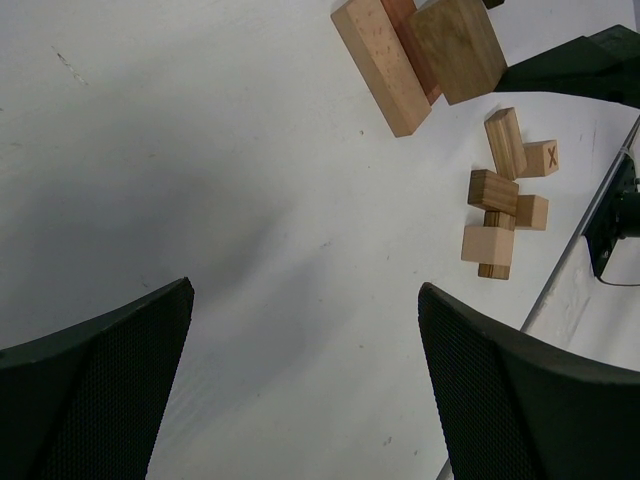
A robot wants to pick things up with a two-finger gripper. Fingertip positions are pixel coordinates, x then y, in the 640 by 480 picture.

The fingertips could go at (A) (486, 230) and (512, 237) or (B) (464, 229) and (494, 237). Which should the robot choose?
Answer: B

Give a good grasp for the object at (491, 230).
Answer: [[476, 275], [477, 214]]

